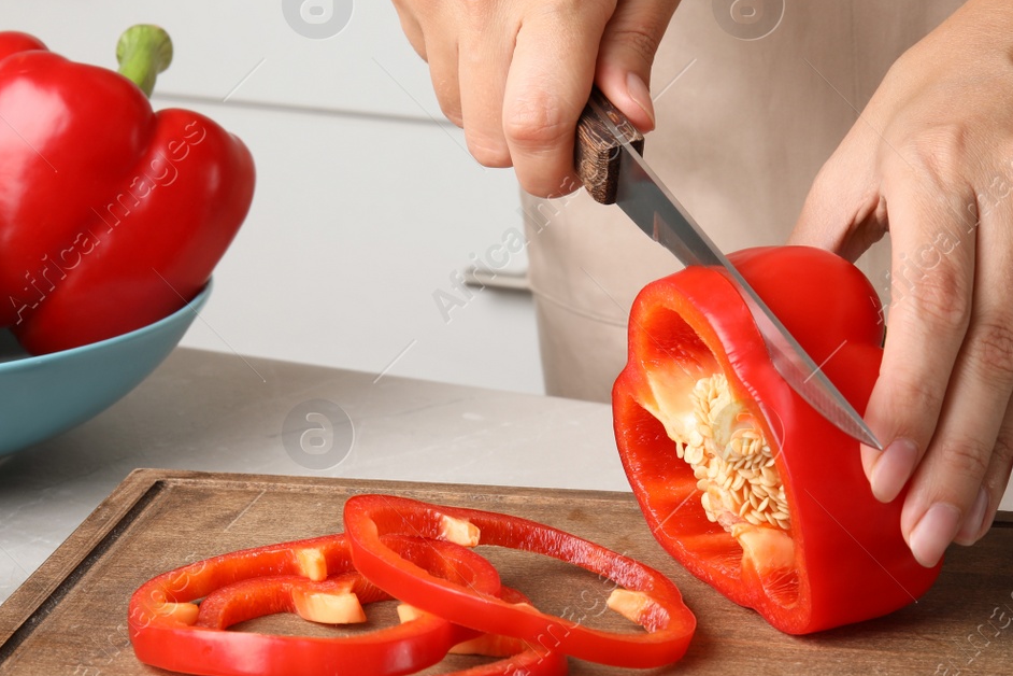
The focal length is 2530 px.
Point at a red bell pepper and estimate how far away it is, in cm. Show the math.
Location: (762, 441)
Opposite edges: (704, 269), (825, 628)
Size in the image = sqrt((825 - 704)^2 + (628 - 269)^2) = 379 px
True size ≈ 8.7 cm
Depth = focal length * true size / size in the image = 2530 * 8.7 / 379 = 58.1 cm
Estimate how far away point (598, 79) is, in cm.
63.7
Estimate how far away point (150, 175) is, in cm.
71.4
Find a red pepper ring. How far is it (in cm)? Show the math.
Location: (300, 587)
Opposite edges: (128, 624), (496, 590)
Size in the image = sqrt((496 - 128)^2 + (624 - 590)^2) = 370 px
True size ≈ 8.1 cm
Depth = focal length * true size / size in the image = 2530 * 8.1 / 370 = 55.4 cm
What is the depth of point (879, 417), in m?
0.56
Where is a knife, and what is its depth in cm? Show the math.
Location: (693, 248)
Opposite edges: (582, 110), (871, 447)
Size in the image = sqrt((871 - 582)^2 + (447 - 110)^2) = 444 px
True size ≈ 10.5 cm
Depth = focal length * true size / size in the image = 2530 * 10.5 / 444 = 59.8 cm
